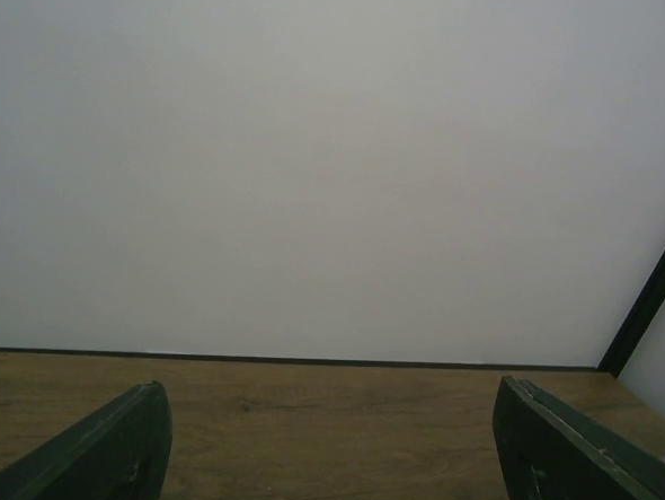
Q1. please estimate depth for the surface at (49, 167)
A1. 50.9 cm

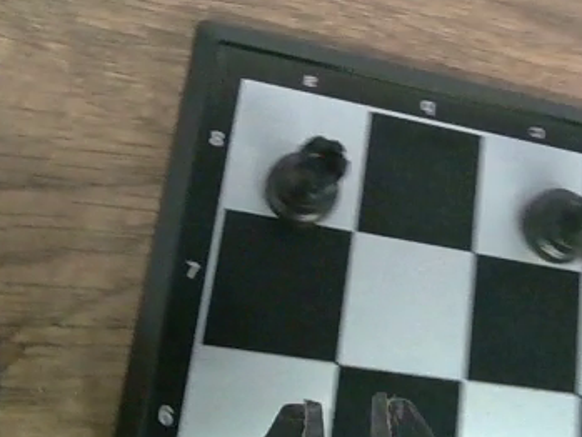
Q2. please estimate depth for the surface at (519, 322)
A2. 16.1 cm

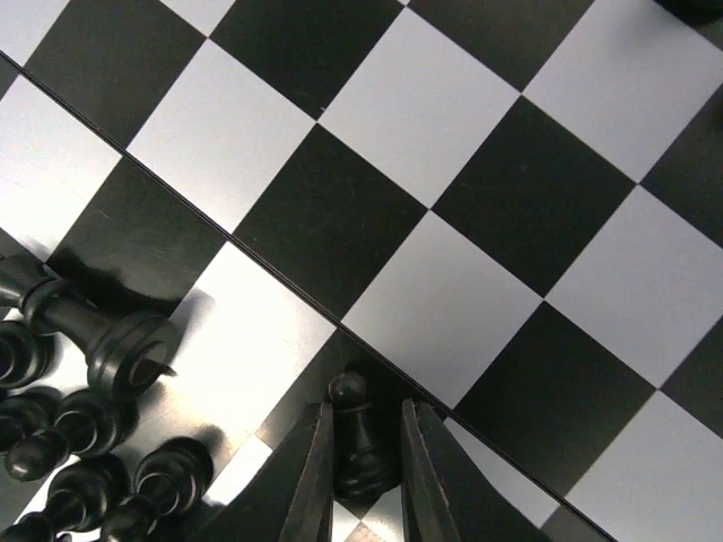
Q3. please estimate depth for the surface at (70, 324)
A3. 9.0 cm

